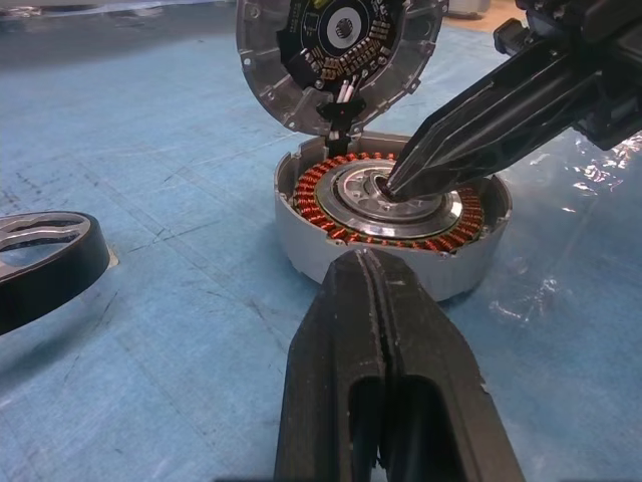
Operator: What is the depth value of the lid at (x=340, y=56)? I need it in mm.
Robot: 175 mm.
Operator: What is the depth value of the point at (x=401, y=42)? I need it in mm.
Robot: 180 mm.
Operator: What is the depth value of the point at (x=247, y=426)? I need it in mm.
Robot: 112 mm.
